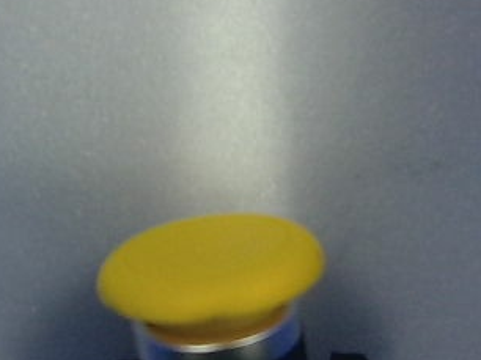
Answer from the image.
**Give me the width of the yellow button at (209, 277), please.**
Just about 1.6 inches.

